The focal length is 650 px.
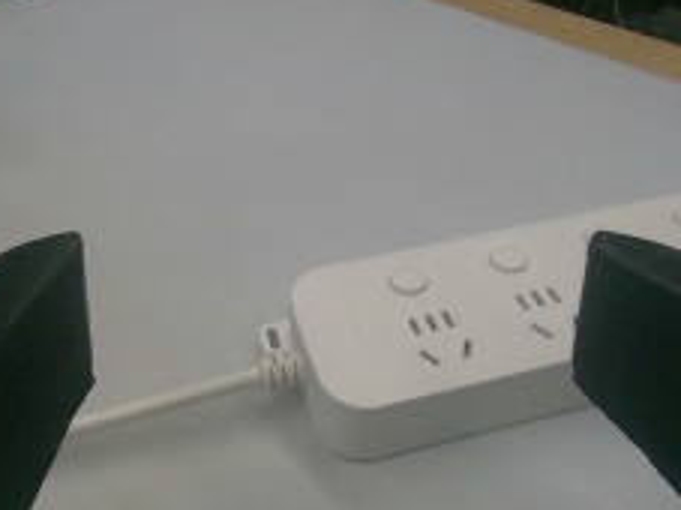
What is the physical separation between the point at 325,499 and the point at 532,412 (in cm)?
7.9

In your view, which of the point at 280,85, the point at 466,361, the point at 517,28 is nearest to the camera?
the point at 466,361

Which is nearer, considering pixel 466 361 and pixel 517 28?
pixel 466 361

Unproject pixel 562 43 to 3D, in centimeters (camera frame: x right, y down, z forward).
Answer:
(15.3, -14.8, 47.0)

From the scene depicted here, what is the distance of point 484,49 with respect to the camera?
0.465 metres

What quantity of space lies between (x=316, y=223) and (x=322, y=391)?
121 millimetres

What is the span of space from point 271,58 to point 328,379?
0.979 ft

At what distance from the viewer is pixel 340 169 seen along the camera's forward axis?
1.163 feet

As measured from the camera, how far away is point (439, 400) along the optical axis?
0.714ft

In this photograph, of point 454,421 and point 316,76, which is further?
point 316,76

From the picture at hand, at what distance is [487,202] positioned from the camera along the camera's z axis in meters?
0.336

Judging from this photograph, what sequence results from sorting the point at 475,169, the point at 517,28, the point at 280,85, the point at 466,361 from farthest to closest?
the point at 517,28 > the point at 280,85 > the point at 475,169 > the point at 466,361

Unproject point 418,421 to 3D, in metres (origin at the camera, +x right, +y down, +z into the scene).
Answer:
(0.025, 0.054, 0.221)

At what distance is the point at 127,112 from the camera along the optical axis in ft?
1.298

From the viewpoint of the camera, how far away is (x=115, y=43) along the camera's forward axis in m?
0.469

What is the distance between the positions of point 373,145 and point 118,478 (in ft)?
0.742

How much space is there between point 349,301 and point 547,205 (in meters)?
0.142

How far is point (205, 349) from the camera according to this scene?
0.262 m

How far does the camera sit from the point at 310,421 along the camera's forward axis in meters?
0.240

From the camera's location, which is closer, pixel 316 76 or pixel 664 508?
pixel 664 508

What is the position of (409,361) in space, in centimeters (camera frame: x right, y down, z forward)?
(2.2, 3.5, 22.3)

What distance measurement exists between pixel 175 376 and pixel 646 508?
0.167 meters

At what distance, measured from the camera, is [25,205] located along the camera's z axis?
0.326 meters
